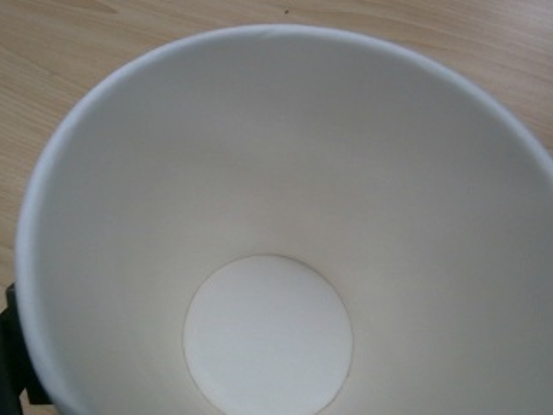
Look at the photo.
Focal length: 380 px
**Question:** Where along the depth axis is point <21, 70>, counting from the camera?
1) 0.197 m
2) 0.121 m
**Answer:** 1) 0.197 m

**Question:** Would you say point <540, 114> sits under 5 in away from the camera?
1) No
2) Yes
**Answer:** 1) No

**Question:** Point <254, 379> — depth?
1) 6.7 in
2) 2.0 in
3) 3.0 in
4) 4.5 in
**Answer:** 4) 4.5 in

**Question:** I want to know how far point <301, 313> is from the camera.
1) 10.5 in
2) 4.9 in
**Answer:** 2) 4.9 in

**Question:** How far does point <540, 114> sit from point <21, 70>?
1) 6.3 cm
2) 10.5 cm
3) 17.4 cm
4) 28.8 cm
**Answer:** 4) 28.8 cm

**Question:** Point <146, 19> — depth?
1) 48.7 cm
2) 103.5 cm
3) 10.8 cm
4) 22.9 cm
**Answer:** 4) 22.9 cm

